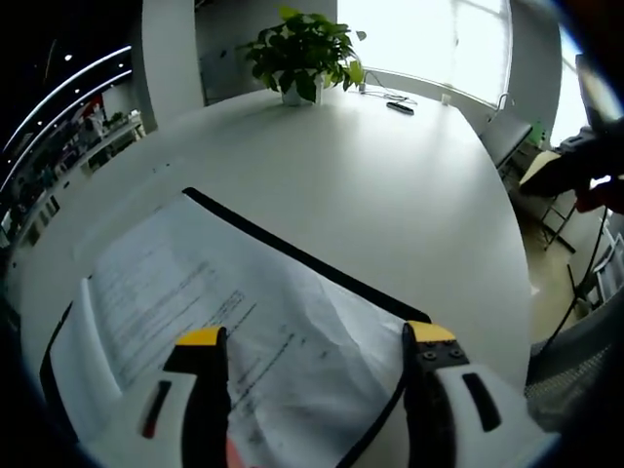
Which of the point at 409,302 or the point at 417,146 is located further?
the point at 417,146

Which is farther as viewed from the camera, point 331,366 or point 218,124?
point 218,124

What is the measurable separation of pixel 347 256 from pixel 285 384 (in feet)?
0.362

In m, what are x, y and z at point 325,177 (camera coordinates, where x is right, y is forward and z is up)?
(0.013, 0.252, 0.070)

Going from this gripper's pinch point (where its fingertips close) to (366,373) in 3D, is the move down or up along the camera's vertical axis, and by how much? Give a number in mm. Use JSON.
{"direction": "down", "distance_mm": 18}

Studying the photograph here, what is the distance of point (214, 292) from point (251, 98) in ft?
3.096

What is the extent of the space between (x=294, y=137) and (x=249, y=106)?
43.8 cm

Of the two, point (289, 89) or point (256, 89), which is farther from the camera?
point (256, 89)

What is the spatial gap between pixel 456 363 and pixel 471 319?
9.5 centimetres

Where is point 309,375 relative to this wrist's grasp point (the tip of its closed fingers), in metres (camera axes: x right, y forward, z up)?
(-0.006, -0.020, -0.021)

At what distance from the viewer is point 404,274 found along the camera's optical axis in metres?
0.155

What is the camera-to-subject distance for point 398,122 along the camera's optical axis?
18.16 inches

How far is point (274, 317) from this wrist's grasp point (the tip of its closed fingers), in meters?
0.030

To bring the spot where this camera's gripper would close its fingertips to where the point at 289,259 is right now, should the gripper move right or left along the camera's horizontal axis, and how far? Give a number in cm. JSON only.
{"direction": "left", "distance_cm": 2.3}

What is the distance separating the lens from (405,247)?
0.175m

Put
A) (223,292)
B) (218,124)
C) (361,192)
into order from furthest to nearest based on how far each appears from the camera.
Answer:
1. (218,124)
2. (361,192)
3. (223,292)

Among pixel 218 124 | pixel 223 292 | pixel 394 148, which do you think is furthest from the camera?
pixel 218 124

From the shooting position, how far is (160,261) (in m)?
0.153

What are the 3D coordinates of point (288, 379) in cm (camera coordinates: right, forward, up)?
(-1.5, 9.4, -8.3)

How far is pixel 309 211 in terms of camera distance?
209 mm

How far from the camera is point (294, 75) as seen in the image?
442 millimetres

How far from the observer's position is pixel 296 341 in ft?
0.361

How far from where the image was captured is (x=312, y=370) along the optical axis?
9.8 cm

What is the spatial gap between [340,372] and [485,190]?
34.5 centimetres

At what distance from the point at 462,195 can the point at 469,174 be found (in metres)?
0.100

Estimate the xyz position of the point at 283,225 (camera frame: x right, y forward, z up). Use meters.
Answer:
(-0.030, 0.194, 0.008)

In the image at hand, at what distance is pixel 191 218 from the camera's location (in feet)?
0.643
